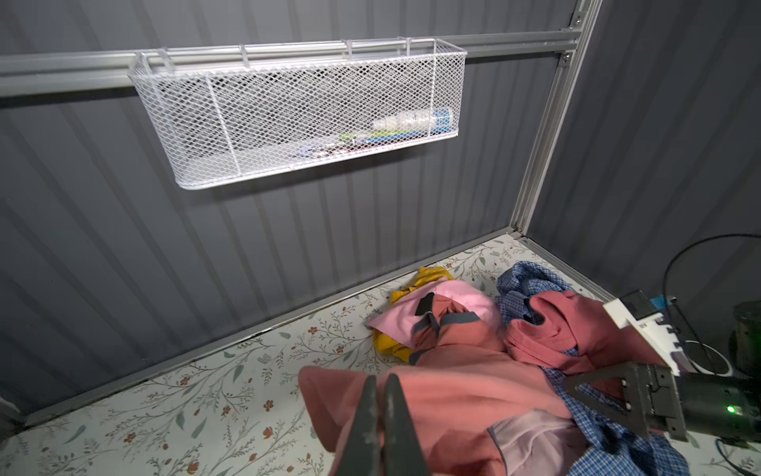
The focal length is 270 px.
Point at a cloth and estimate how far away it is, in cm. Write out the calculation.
Pixel: (527, 280)
Opposite edges: (503, 318), (547, 268)
Span in the image = sqrt((547 - 503)^2 + (318 - 268)^2) = 67 px
Physical span: about 11.1 cm
Distance from the camera = focal length * physical span / span in the image = 270 * 11.1 / 67 = 44.7 cm
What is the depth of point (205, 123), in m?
0.28
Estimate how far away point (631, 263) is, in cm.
60.8
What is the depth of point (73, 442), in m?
0.42
